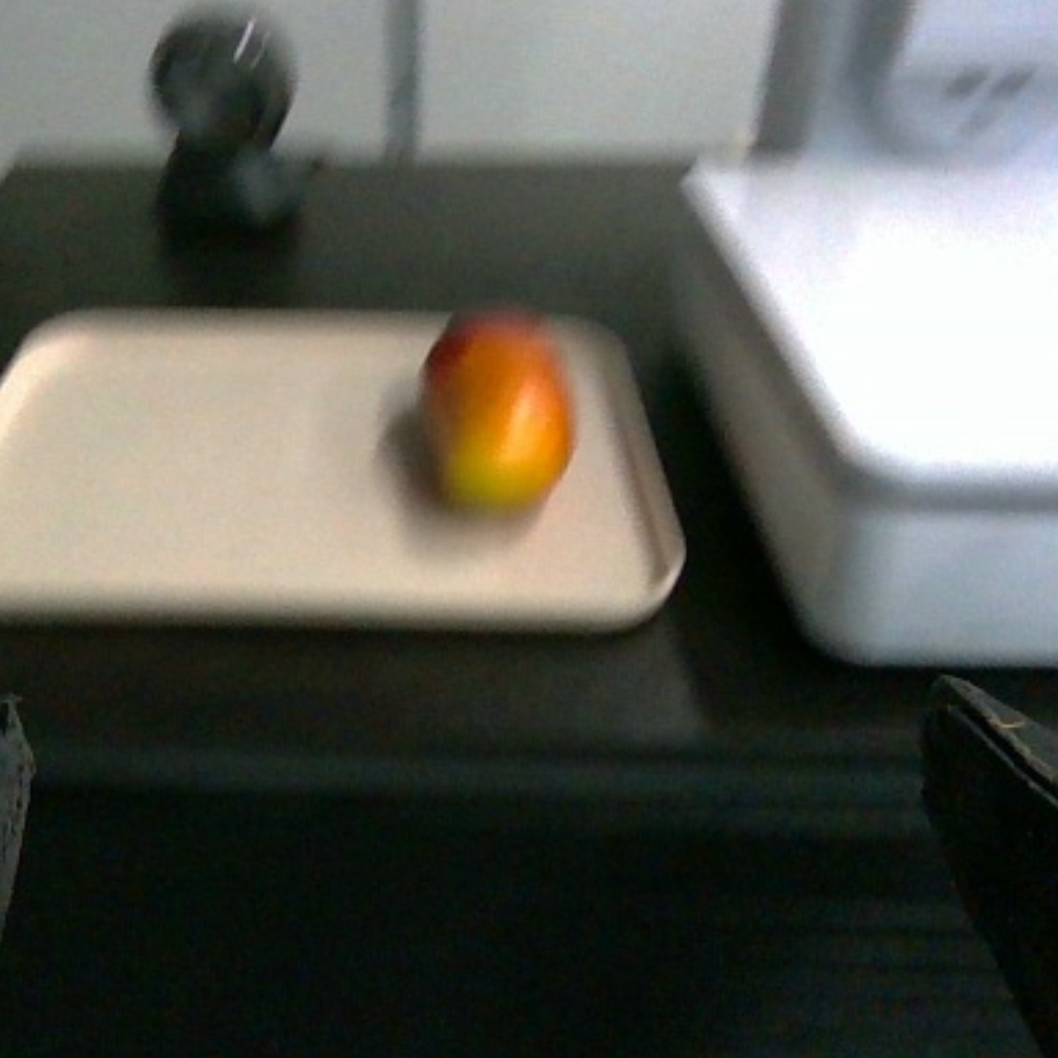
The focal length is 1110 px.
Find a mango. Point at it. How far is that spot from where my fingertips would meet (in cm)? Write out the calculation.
Where the fingertips would meet: pixel (465, 718), depth ≈ 10.0 cm
Mango: pixel (494, 414), depth ≈ 43.8 cm
Ahead = object depth - fingertip depth = 43.8 - 10.0 = 33.8 cm
Right of the fingertips ≈ 4.1 cm
Down from the fingertips ≈ -4.4 cm
Distance = sqrt(ahead^2 + right^2 + down^2) = sqrt(33.8^2 + 4.1^2 + (-4.4)^2) = 34.3 cm
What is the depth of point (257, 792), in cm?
36.5
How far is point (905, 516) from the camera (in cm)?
33.9
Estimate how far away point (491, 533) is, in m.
0.449
